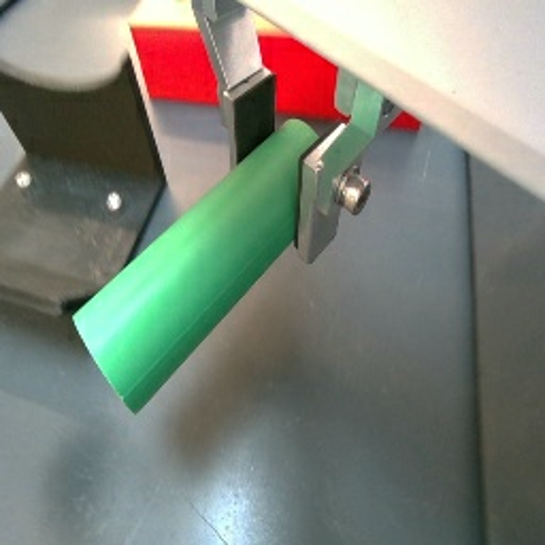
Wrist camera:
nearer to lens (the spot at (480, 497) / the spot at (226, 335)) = the spot at (480, 497)
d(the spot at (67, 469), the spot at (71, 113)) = 16 centimetres
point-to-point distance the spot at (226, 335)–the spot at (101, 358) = 9 centimetres
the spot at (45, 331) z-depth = 20 centimetres
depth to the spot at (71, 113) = 22 centimetres
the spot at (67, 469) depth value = 16 centimetres
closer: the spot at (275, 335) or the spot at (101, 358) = the spot at (101, 358)
